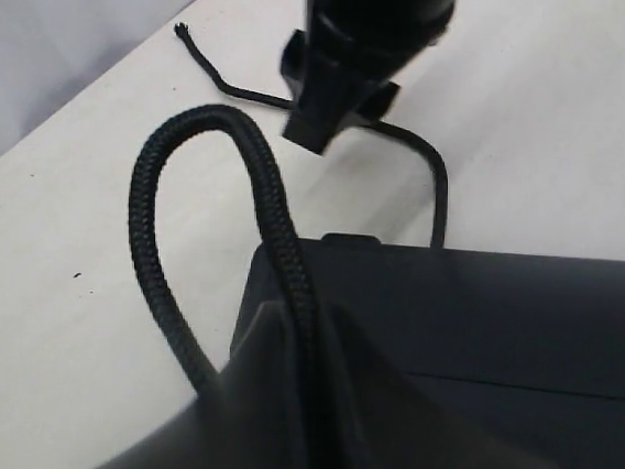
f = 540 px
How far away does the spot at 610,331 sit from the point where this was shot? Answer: 21.2 centimetres
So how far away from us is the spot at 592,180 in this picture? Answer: 32.4 centimetres
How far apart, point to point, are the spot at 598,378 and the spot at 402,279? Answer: 8.2 centimetres
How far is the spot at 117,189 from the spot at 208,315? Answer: 13.5 centimetres
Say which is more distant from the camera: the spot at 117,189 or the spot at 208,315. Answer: the spot at 117,189
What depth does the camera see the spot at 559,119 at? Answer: 35.3 centimetres
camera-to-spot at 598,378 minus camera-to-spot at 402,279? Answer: -3.7 centimetres
